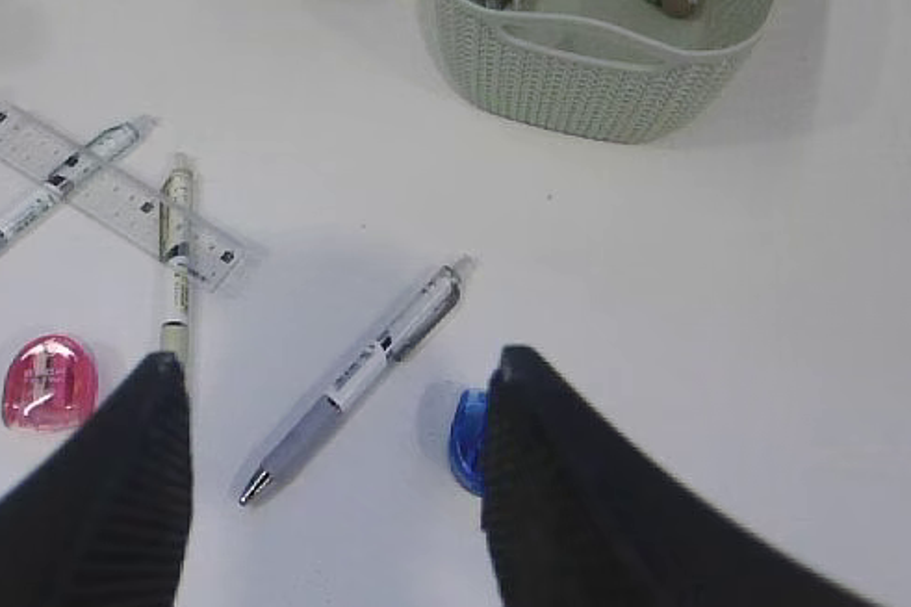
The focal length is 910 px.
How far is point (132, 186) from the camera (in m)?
0.462
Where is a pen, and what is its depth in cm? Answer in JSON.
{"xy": [420, 316], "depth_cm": 41.4}
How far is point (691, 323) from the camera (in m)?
0.415
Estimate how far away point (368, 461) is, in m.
0.390
